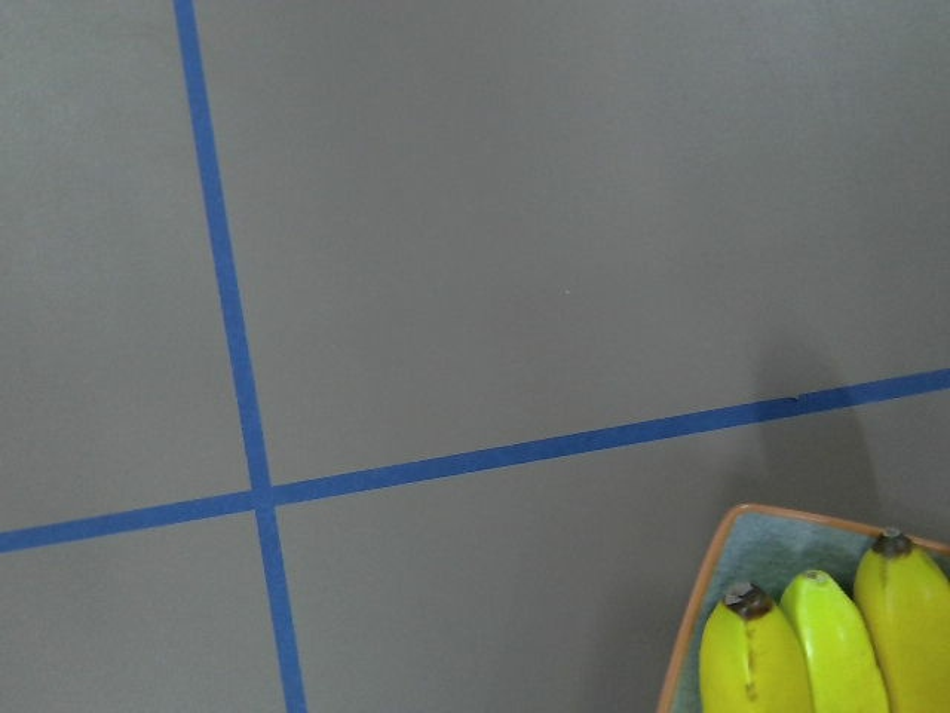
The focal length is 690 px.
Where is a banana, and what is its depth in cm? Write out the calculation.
Location: (753, 672)
Edges: (701, 647), (800, 647)
Size in the image = 800 - 701 = 99 px
Actual size ≈ 3.6 cm
Depth = focal length × actual size / size in the image = 690 × 3.6 / 99 = 25.1 cm
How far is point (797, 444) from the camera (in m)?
0.342
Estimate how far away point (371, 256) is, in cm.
34.9
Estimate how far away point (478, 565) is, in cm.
34.2
